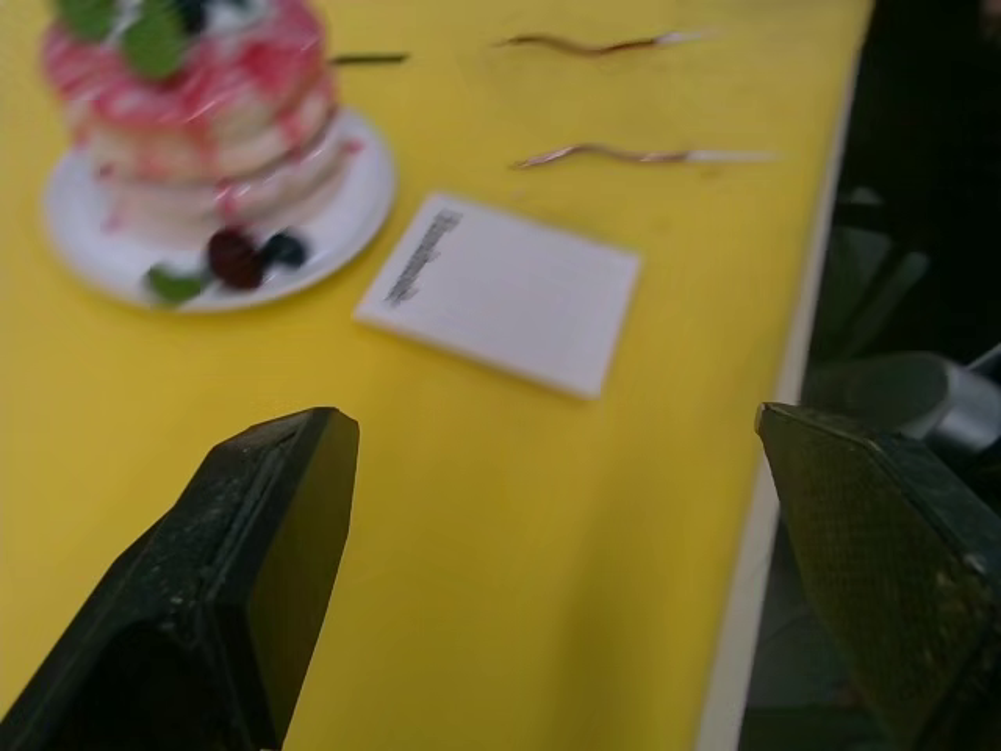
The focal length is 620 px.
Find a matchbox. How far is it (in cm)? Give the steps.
Location: (501, 288)
Endpoints: (392, 254), (620, 330)
Size in the image = √((620 − 392)² + (330 − 254)²) = 240 px
True size ≈ 8.7 cm
Depth = focal length × true size ÷ size in the image = 620 × 8.7 ÷ 240 = 22.5 cm
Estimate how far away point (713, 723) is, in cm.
16.4
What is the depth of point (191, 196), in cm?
19.4
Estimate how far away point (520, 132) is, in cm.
29.1
